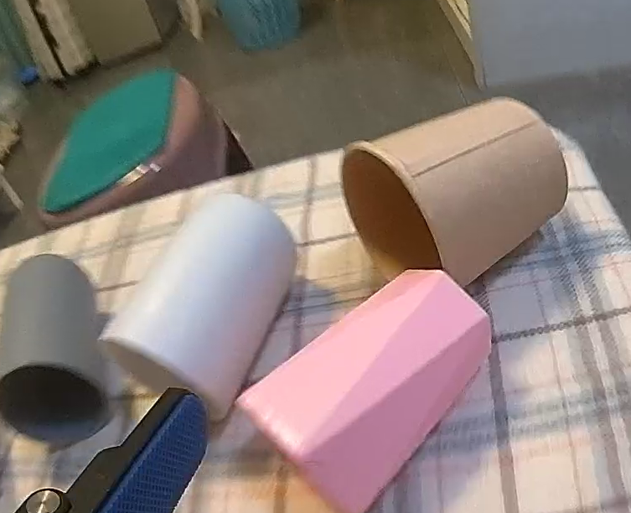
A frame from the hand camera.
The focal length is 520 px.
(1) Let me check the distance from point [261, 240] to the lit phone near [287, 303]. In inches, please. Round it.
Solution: I can't spot any lit phone.
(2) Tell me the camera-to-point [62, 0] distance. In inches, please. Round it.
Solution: 88 in
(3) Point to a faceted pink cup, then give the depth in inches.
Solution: [367, 396], 7 in
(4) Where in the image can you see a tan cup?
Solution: [459, 193]
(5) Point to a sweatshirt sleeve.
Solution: I don't see a sweatshirt sleeve.
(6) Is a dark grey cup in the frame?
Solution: yes
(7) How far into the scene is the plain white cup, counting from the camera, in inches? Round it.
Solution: 9 in
